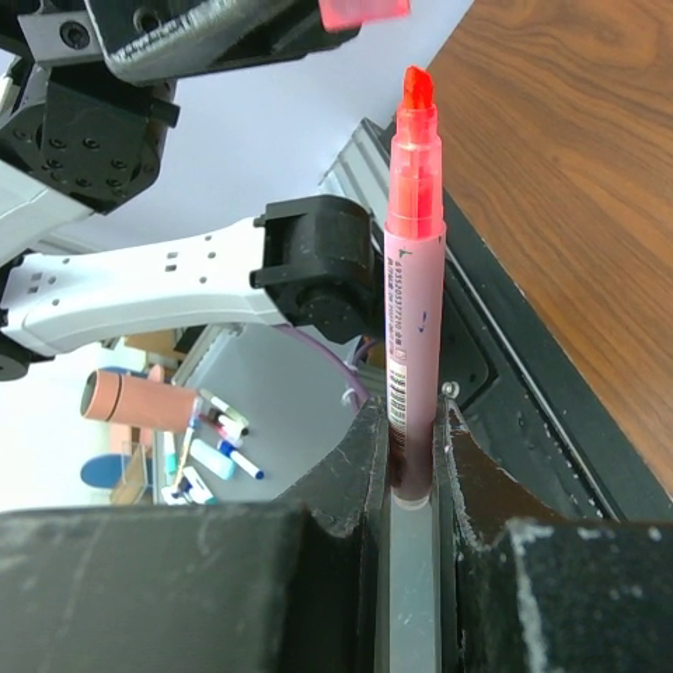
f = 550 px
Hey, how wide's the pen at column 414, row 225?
0.011 meters
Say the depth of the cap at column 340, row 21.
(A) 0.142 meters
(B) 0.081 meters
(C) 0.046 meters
B
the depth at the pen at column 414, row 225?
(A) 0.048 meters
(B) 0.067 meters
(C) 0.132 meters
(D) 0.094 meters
D
